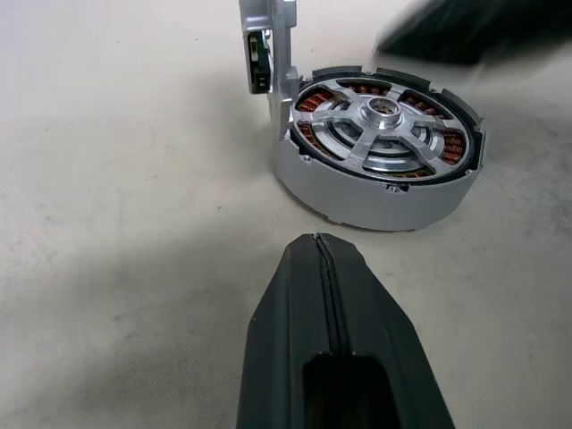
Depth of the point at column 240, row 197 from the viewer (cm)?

15.4 centimetres

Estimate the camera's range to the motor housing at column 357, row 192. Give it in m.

0.132 metres

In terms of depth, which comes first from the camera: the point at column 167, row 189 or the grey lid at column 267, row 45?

the grey lid at column 267, row 45

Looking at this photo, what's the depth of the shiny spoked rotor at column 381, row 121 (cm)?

15.1 centimetres

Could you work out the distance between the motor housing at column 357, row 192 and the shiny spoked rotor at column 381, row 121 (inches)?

1.6 inches

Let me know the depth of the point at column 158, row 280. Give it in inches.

4.9 inches

